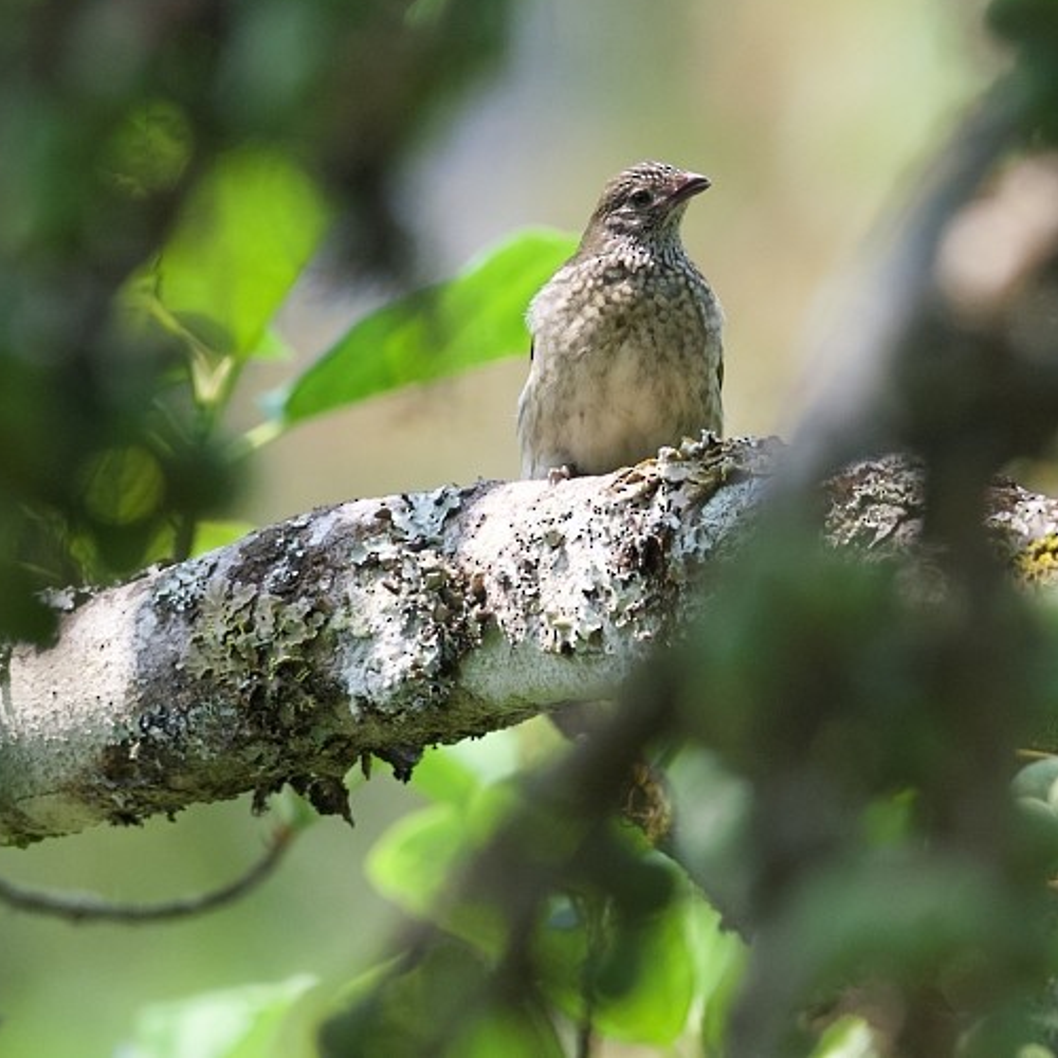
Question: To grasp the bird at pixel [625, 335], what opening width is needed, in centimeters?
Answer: 8.6

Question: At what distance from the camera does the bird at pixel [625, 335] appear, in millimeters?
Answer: 1368

